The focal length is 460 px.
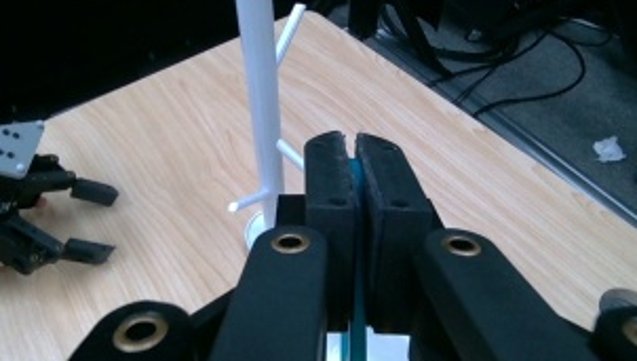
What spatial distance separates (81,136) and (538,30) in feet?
5.686

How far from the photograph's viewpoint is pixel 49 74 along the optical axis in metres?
1.295

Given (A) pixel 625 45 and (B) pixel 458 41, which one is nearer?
(A) pixel 625 45

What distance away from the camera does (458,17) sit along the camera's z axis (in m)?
1.640

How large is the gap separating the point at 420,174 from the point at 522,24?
138.4 cm

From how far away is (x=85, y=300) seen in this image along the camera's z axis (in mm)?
395

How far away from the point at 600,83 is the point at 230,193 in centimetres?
154.1

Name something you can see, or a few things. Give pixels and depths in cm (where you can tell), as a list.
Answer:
- small dark disc (625, 302)
- thin teal tag (355, 324): 8.6 cm
- post (260, 83): 27.4 cm

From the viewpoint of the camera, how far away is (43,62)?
4.116 ft

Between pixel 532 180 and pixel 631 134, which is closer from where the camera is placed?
pixel 532 180

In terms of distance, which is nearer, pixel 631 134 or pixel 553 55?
pixel 631 134

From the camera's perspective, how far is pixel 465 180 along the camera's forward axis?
0.473 metres

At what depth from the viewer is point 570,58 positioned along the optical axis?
163.2 centimetres

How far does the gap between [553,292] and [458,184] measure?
13.0 centimetres

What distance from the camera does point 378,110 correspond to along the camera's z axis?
0.538m

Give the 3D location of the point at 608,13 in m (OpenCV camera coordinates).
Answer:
(1.151, -0.662, 1.791)

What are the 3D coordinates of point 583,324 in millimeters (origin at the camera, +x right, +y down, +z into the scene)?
(215, 116, 381)

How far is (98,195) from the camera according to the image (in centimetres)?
43.8
